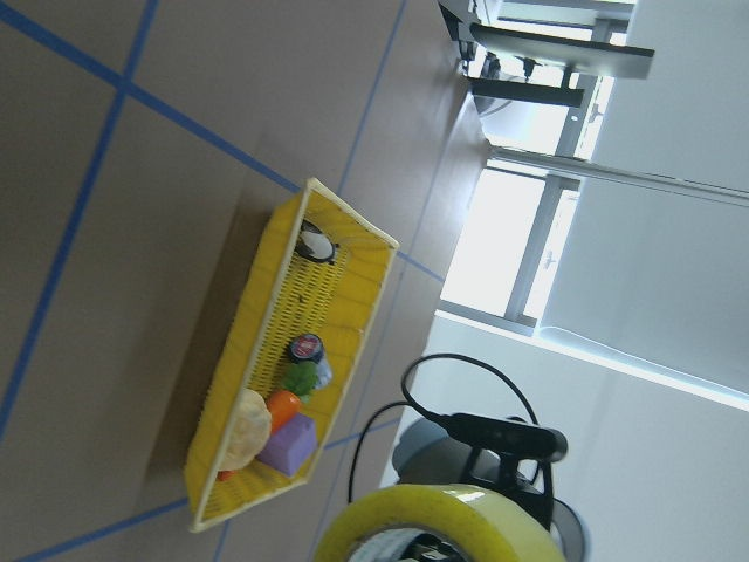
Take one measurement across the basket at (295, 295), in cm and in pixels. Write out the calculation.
Real size ≈ 42.4 cm
Edge pixels: (234, 515), (344, 203)
Size in pixels = √((344 − 234)² + (515 − 203)²) = 331 px
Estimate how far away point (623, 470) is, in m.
1.563
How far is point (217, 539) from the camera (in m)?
0.821
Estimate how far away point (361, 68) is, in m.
0.810
